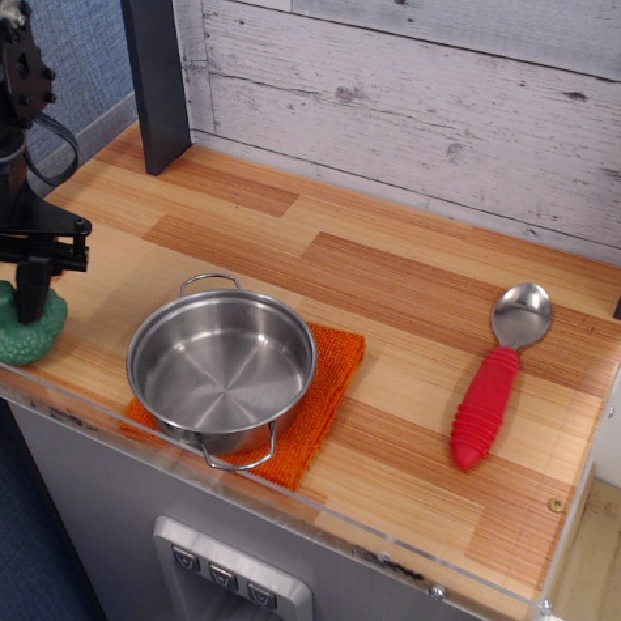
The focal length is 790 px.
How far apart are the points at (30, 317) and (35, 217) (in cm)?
6.0
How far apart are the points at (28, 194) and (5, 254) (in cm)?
3.3
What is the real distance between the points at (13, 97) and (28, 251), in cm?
9.4
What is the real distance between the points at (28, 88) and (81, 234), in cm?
8.0
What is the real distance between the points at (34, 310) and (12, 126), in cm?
10.9
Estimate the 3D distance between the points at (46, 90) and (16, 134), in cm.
2.5
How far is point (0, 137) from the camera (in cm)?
35.9
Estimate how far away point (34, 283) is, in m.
0.415
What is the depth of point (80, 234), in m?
0.404
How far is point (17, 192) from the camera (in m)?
0.402
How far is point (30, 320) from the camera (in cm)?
43.6
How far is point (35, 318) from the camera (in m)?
0.435
